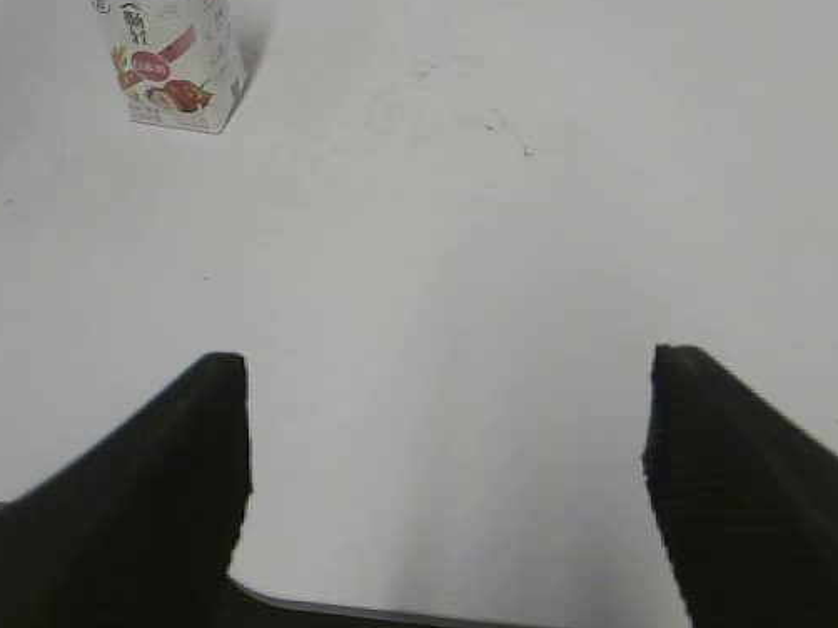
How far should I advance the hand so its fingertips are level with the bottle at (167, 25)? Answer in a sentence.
The bottle at (167, 25) lies ahead of the gripper tips, along the gripper axis, by 0.320 m.
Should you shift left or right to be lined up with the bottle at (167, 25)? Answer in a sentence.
In the photo, the bottle at (167, 25) is found to the left of the gripper.
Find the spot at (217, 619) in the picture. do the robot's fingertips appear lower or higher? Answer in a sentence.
In the picture, the robot's fingertips appear higher than the spot at (217, 619).
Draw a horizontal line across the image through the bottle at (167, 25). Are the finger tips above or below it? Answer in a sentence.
In the image, the finger tips are below the bottle at (167, 25).
